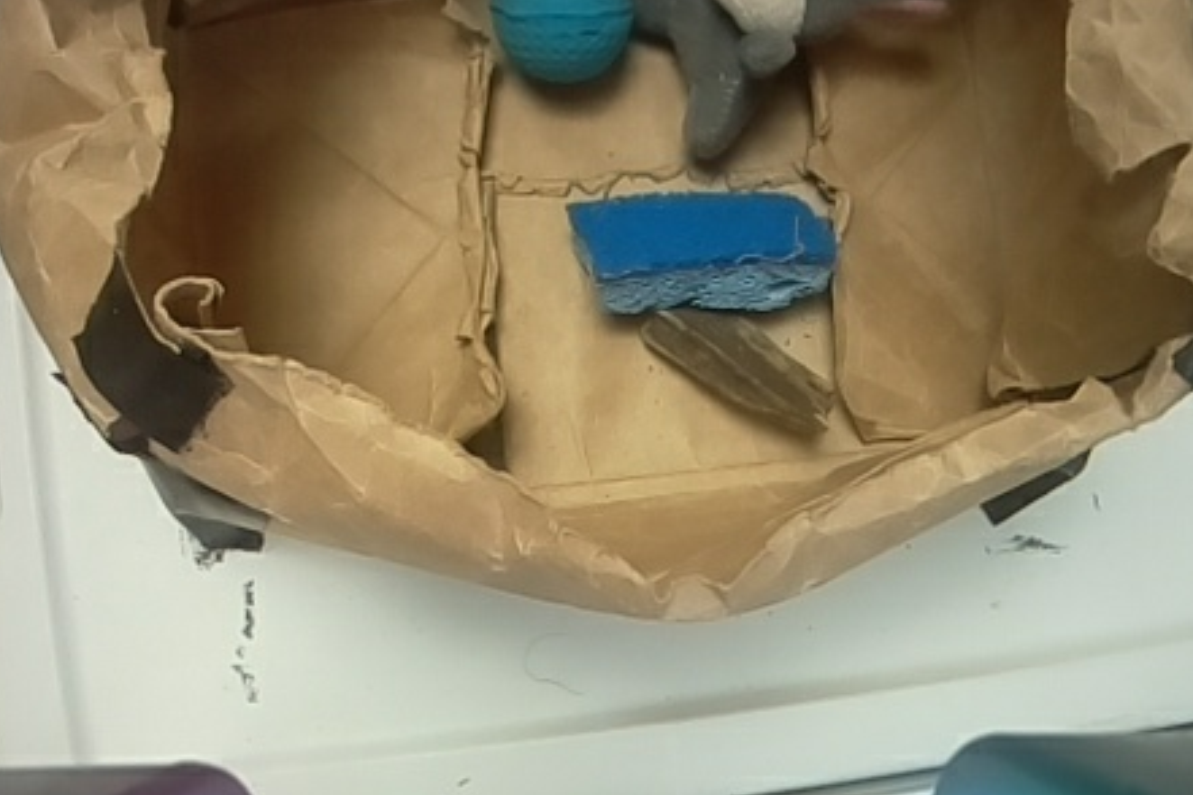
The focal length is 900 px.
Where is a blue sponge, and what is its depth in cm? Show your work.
Pixel: (702, 250)
Edges: (581, 255), (835, 250)
Apparent size = sqrt((835 - 581)**2 + (255 - 250)**2) = 254 px
Real size ~ 7.0 cm
Distance from the camera = focal length * real size / apparent size = 900 * 7.0 / 254 = 24.8 cm
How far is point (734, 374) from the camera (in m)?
0.252
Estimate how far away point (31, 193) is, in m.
0.155
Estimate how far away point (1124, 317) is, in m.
0.190
